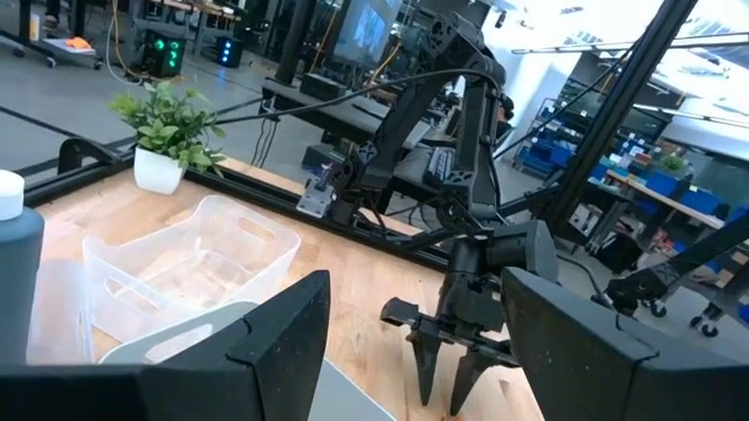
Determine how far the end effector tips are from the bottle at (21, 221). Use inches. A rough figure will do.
10 in
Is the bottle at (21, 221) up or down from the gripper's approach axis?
down
